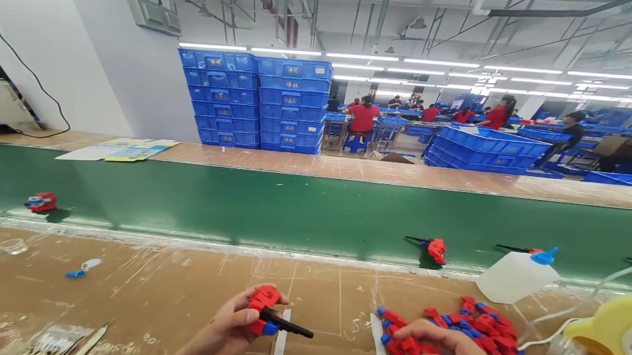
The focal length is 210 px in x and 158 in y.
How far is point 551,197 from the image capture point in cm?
112.8

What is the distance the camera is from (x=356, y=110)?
354.9 cm

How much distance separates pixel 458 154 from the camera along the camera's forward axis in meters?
1.559

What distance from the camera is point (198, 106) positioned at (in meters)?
1.340

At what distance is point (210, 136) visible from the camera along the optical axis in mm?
1458

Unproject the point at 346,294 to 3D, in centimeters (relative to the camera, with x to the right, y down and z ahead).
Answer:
(6.7, 33.7, 42.8)

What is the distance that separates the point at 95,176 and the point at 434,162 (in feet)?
8.854

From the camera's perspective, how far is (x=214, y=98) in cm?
130.2

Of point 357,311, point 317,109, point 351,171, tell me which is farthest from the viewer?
point 317,109

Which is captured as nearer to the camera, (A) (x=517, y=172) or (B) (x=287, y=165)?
(B) (x=287, y=165)

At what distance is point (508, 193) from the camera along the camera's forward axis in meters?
1.129

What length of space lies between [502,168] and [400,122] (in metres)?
2.269

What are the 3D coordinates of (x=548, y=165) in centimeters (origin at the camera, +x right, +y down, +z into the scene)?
(540.7, -36.5, 494.9)

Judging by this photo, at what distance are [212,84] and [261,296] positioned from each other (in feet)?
4.753

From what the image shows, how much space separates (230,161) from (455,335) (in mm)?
1213

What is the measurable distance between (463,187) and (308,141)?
98.9 cm

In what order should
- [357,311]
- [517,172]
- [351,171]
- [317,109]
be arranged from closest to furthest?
[357,311], [351,171], [317,109], [517,172]

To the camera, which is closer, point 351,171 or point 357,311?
point 357,311

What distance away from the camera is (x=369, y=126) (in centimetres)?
357.3

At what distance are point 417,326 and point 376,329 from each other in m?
0.137

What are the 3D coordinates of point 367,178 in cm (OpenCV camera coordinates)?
(27.1, 1.0, 109.9)

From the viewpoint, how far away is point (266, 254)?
517 mm

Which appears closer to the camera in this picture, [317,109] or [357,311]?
[357,311]
